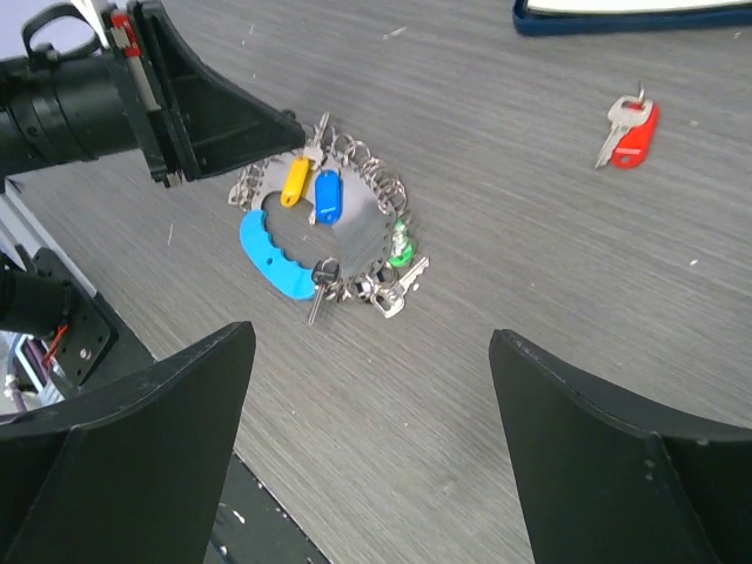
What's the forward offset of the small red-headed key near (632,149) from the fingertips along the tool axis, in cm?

Approx. 17.1 cm.

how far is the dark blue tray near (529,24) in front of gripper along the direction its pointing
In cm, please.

Roughly 28.0 cm ahead of the tips.

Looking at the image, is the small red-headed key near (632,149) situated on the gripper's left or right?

right

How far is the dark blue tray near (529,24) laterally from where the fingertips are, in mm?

Looks like 113 mm right.

